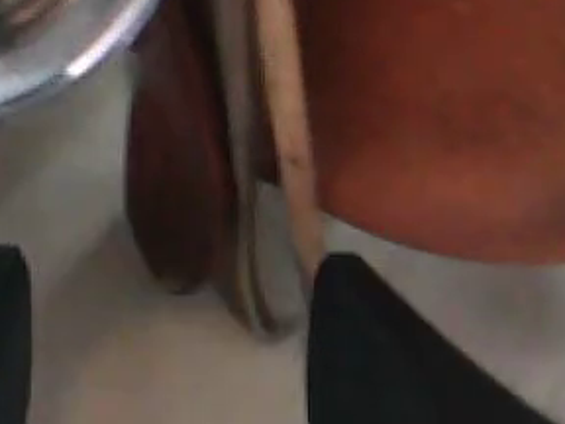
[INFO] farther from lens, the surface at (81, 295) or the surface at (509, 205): The surface at (81, 295)
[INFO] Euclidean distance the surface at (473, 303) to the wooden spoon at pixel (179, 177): 0.071 m
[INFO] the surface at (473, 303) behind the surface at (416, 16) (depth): 0.063 m
